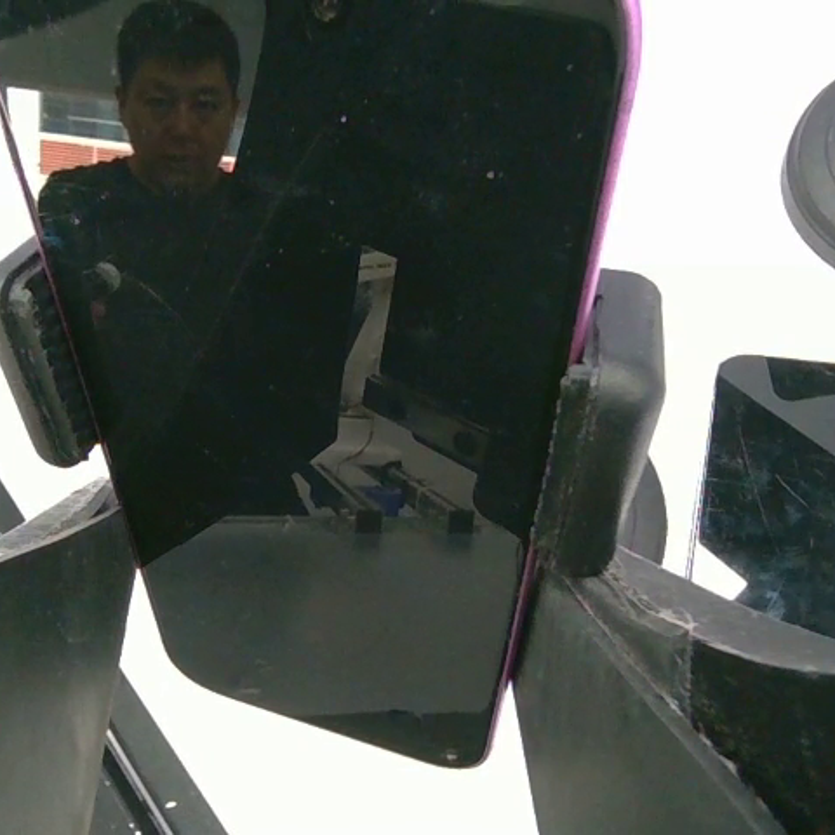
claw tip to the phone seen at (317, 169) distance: 3.3 inches.
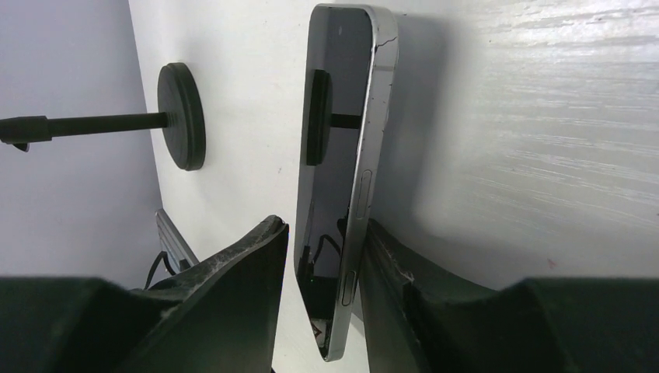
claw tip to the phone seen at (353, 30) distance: 3.2 inches.
